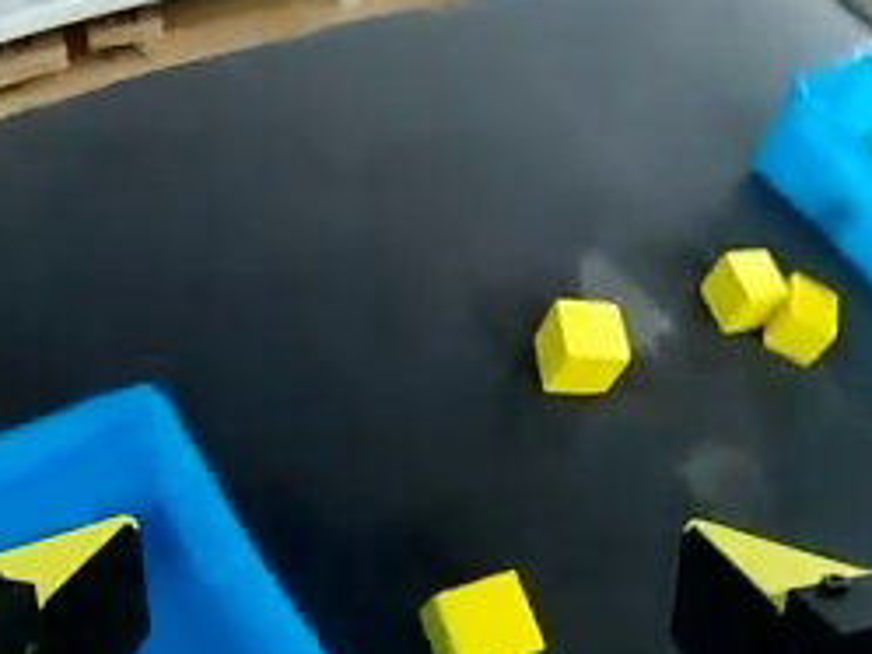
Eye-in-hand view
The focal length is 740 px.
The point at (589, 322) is 1.1in above the table.
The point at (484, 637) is 1.1in above the table.
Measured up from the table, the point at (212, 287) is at 0.0in.
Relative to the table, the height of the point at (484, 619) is 1.1in.
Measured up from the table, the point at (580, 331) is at 1.1in.
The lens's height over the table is 10.4in.
